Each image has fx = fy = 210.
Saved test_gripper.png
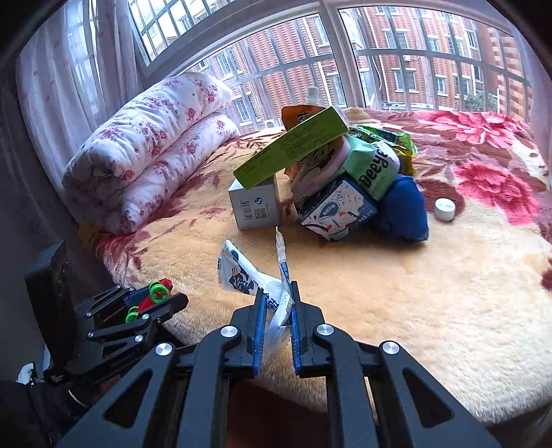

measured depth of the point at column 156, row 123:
42.7cm.
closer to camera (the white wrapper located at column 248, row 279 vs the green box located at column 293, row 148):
The white wrapper.
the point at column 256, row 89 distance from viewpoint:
72.3cm.
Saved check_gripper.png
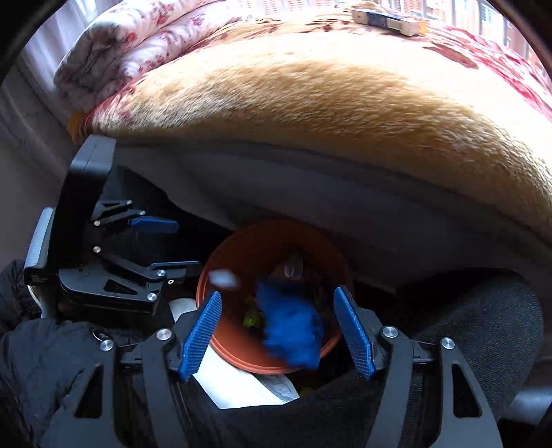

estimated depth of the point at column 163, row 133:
17.9cm.
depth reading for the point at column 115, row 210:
17.8cm.
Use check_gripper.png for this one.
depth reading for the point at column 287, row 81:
10.3cm.
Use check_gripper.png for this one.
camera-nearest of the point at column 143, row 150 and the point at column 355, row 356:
The point at column 355, row 356.
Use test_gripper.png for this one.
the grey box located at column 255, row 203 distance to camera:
27.6cm.
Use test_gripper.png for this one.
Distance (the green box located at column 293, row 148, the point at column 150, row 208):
41.0cm.
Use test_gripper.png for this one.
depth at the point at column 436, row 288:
14.8cm.
